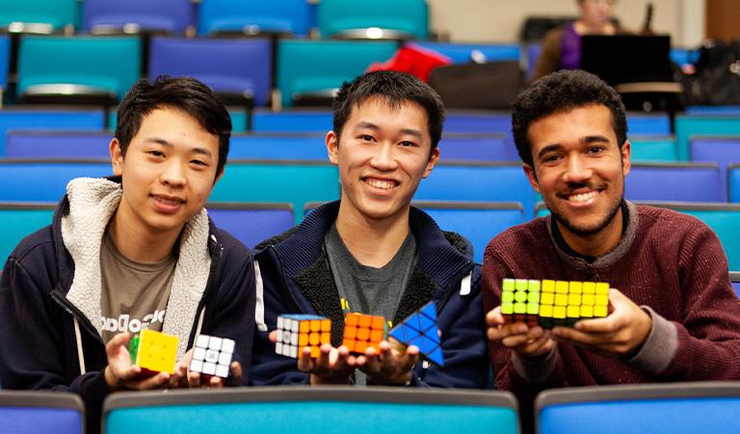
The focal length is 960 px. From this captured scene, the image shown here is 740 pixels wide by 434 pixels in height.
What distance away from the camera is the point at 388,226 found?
5.91 ft

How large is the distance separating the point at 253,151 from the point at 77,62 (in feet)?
5.55

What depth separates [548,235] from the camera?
1.70 meters

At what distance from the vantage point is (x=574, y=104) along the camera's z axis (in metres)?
1.65

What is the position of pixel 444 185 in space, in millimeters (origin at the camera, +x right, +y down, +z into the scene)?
(192, -80, 2455)

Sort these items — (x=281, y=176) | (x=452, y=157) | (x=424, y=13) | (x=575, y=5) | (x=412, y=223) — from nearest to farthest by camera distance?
(x=412, y=223), (x=281, y=176), (x=452, y=157), (x=424, y=13), (x=575, y=5)

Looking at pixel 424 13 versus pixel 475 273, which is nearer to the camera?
pixel 475 273

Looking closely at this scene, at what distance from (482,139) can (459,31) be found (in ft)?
12.1

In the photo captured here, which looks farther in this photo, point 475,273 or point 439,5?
point 439,5

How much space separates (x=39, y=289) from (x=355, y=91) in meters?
0.70

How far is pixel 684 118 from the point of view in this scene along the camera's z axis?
3.50 m

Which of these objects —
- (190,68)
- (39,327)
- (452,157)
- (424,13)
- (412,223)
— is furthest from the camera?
(424,13)

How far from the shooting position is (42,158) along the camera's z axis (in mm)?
2398

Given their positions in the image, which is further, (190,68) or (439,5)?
(439,5)

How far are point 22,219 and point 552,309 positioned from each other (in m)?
1.25

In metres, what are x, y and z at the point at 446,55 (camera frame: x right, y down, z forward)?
(0.37, -0.78, 4.64)

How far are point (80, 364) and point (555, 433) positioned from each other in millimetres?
823

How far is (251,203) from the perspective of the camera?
215 centimetres

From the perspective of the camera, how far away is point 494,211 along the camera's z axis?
2137mm

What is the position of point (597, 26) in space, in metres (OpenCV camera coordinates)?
(0.95, -0.79, 3.98)

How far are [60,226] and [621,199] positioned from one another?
3.16 ft

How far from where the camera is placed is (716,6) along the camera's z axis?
21.3 ft

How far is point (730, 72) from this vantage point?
4371 mm
